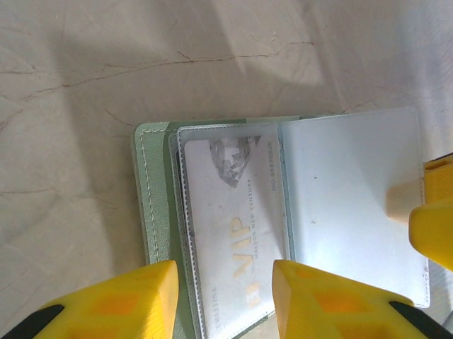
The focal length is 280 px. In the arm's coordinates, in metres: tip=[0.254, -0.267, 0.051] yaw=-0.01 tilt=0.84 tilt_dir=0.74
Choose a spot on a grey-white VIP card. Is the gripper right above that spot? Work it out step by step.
Grey-white VIP card: pixel (226, 212)
Where the gripper would land: (189, 262)
Error right in the picture: about 0.019 m
Error up in the picture: about 0.019 m
Picture right, in the arm's axes = (cos(yaw), sin(yaw)) = (cos(-0.01), sin(-0.01)) = (1.000, -0.010)
Picture up, in the arm's axes = (-sin(yaw), cos(yaw)) = (0.010, 1.000)
Move = error right * picture right + error up * picture up = 0.019 * (1.000, -0.010) + 0.019 * (0.010, 1.000) = (0.019, 0.019) m
New position = tip + move = (0.254, -0.267) + (0.019, 0.019) = (0.273, -0.248) m
Length of the move = sqrt(0.019^2 + 0.019^2) = 0.027 m
Lined up (within 0.02 m)? 0.027 >= 0.02, so no
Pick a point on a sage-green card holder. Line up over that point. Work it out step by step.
Sage-green card holder: pixel (152, 198)
Where the gripper would land: (189, 262)
Error right in the picture: about -0.015 m
Error up in the picture: about 0.026 m
Picture right, in the arm's axes = (cos(yaw), sin(yaw)) = (cos(-0.01), sin(-0.01)) = (1.000, -0.010)
Picture up, in the arm's axes = (-sin(yaw), cos(yaw)) = (0.010, 1.000)
Move = error right * picture right + error up * picture up = -0.015 * (1.000, -0.010) + 0.026 * (0.010, 1.000) = (-0.015, 0.026) m
New position = tip + move = (0.254, -0.267) + (-0.015, 0.026) = (0.239, -0.241) m
Length of the move = sqrt((-0.015)^2 + 0.026^2) = 0.030 m
Lined up before the move (within 0.02 m)? 0.030 >= 0.02, so no
